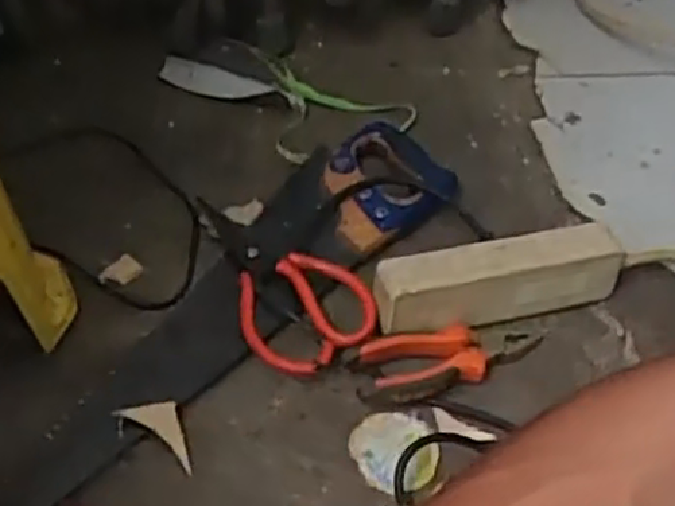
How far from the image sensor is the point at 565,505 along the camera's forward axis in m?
0.374

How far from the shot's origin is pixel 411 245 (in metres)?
0.775

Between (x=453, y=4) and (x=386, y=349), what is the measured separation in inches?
18.80

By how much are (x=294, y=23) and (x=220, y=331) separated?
1.190 feet

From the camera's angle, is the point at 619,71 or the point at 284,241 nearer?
the point at 284,241

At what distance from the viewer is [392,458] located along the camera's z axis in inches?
25.08

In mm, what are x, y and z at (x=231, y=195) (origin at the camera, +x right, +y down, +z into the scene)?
(-92, -50, 796)

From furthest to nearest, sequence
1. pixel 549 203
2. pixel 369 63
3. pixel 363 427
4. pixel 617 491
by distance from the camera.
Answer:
pixel 369 63 → pixel 549 203 → pixel 363 427 → pixel 617 491

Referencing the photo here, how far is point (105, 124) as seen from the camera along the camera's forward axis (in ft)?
2.684

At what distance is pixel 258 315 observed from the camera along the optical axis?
0.705 m

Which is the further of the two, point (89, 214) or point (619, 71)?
point (619, 71)

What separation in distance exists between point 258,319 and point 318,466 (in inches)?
4.89

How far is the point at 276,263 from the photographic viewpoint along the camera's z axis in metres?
0.727

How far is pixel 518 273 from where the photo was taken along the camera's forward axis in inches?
27.73

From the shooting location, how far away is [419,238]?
778 millimetres

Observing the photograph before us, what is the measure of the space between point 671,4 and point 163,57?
61.1cm

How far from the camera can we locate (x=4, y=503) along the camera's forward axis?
0.582 metres

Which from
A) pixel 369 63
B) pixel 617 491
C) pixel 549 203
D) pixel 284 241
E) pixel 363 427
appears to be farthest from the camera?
pixel 369 63

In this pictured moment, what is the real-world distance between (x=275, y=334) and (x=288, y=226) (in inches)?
4.27

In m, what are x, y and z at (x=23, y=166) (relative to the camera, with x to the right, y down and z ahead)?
(-0.259, -0.072, 0.758)

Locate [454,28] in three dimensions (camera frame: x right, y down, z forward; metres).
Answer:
(0.129, -0.246, 1.007)

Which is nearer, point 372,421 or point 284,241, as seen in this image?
point 372,421

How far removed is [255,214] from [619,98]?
1.373 ft
